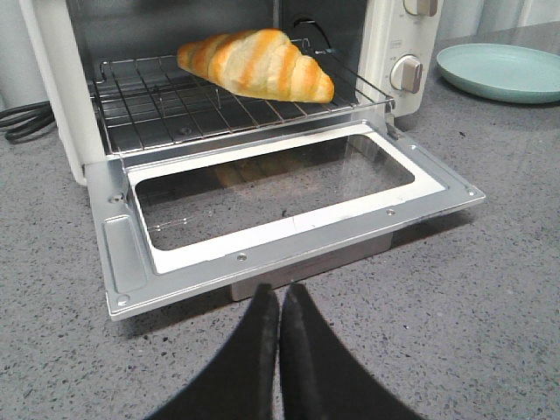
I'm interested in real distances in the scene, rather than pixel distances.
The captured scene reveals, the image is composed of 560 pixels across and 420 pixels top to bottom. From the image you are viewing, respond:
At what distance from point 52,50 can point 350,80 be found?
286 millimetres

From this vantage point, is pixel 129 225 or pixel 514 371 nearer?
pixel 514 371

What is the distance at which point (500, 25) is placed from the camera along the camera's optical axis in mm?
842

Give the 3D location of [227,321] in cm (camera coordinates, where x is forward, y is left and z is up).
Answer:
(28.3, 3.5, -8.4)

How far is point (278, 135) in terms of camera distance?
1.356 feet

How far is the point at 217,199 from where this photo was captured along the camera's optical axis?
390mm

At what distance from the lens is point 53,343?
27.0cm

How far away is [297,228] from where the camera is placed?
1.004 ft

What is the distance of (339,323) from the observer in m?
0.281

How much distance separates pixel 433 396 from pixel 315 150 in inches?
10.76

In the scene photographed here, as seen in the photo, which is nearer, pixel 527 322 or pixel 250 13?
pixel 527 322

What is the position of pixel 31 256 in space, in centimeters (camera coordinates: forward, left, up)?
(33.2, 18.9, -4.9)

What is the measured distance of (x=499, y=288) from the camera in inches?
11.98

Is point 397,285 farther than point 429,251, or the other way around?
point 429,251

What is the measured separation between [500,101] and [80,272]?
52.1 centimetres

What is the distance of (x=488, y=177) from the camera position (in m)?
0.418

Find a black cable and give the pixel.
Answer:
[26,121]

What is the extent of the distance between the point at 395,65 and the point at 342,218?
192 millimetres
